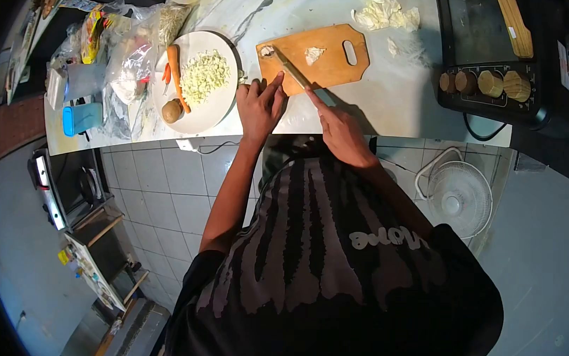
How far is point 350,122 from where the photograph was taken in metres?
0.379

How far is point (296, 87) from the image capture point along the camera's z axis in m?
0.436

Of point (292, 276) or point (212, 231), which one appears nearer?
point (292, 276)

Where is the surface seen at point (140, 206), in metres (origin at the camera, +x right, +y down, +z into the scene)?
(-1.557, 0.306, 1.930)

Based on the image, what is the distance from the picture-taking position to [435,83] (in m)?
0.381

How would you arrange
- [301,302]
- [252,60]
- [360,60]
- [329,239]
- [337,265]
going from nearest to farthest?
1. [301,302]
2. [337,265]
3. [329,239]
4. [360,60]
5. [252,60]

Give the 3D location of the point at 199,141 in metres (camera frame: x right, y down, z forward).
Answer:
(-0.308, -0.130, 0.727)

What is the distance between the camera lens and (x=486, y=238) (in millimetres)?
1252

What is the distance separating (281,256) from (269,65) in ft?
1.249

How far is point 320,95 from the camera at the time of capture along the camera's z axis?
0.440m

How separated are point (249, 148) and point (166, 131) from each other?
0.898ft

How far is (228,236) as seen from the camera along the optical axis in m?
0.391

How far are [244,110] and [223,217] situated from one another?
0.725 ft

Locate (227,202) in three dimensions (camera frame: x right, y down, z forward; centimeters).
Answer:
(-11.7, 4.9, 43.3)

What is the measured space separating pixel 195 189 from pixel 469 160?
2.209 metres

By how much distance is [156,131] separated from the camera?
536 millimetres

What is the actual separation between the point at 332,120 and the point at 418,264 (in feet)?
0.927

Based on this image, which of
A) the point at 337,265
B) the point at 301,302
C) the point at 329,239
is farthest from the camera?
the point at 329,239

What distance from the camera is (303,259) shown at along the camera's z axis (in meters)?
0.231

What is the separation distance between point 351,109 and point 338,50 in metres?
0.135

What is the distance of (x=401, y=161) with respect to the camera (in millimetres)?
1352

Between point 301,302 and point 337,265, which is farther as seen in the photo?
point 337,265

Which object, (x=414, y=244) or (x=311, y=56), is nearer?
(x=414, y=244)
